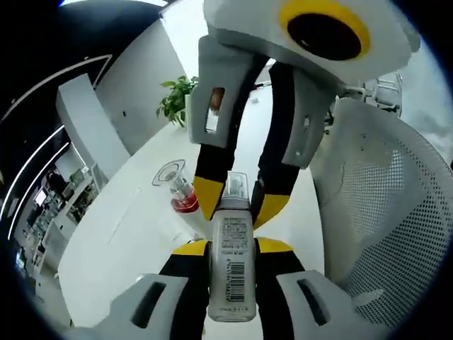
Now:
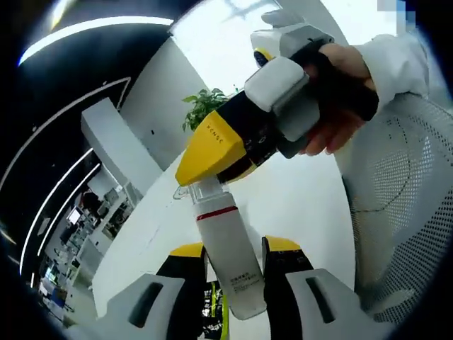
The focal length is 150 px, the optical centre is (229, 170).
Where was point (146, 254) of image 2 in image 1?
[113, 242]
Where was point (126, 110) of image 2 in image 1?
[101, 89]
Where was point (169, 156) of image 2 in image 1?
[138, 141]
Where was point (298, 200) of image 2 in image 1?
hidden
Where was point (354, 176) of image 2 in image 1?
[324, 177]
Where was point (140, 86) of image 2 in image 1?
[120, 65]
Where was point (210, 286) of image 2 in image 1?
hidden
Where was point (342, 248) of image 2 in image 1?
[312, 244]
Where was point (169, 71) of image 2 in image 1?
[152, 54]
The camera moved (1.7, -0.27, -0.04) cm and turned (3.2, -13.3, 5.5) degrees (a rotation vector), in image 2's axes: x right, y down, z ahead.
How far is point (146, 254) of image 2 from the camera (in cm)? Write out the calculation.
In image 1: (113, 242)
Lens distortion: too large to triangulate
Estimated depth ≈ 39.2 cm
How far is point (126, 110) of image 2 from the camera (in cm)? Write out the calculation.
In image 1: (101, 89)
Lens distortion: too large to triangulate
Estimated depth ≈ 307.2 cm
